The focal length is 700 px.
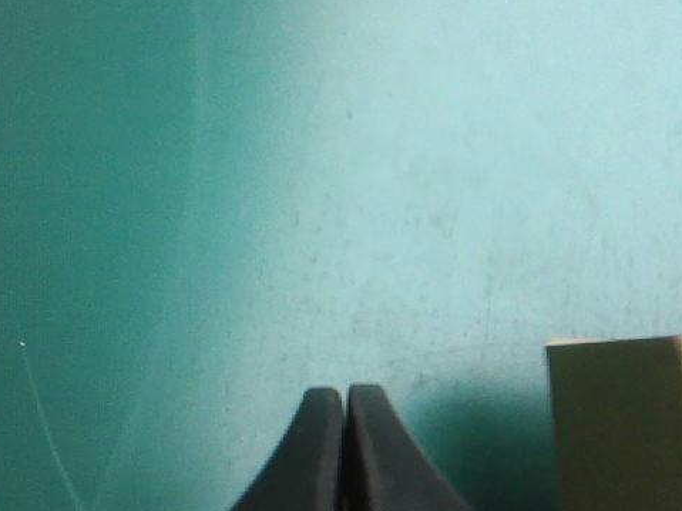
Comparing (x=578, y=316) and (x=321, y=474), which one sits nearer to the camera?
(x=321, y=474)

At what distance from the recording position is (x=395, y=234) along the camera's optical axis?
34.7 centimetres

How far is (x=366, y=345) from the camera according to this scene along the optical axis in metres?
0.329

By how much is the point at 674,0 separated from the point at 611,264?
17.7cm

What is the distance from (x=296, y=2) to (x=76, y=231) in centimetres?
16.4

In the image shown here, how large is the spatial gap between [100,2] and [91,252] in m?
0.127

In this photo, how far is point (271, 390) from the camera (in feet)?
1.025

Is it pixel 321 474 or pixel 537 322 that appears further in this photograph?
pixel 537 322

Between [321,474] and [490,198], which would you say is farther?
[490,198]

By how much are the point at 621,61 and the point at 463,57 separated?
3.81 inches

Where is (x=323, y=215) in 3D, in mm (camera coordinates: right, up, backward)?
(-8, 19, -340)

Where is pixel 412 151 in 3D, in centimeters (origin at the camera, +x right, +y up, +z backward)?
(3.6, 5.3, -36.0)

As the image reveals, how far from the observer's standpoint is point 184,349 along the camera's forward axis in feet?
1.012

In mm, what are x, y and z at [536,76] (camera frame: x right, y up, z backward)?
(107, 99, -389)

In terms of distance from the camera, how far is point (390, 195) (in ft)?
1.153

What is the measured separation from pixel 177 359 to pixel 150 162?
93mm

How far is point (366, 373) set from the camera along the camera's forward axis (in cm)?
32.5

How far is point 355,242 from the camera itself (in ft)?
1.117

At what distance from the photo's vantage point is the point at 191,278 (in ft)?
1.043

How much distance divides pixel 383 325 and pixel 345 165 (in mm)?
82

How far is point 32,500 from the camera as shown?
0.280 meters
